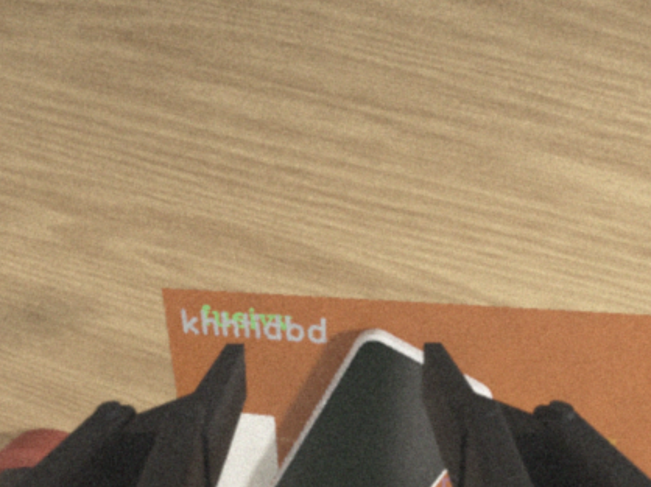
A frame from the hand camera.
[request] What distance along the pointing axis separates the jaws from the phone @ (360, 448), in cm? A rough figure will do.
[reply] 8 centimeters
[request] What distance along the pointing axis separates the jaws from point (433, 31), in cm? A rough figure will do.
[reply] 7 centimeters
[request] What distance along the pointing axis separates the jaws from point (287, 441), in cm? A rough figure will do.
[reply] 10 centimeters
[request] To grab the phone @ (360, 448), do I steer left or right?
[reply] Right
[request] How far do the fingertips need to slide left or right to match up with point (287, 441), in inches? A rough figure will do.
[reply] Left: 1 inch
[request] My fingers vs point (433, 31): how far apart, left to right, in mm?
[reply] Right: 38 millimeters
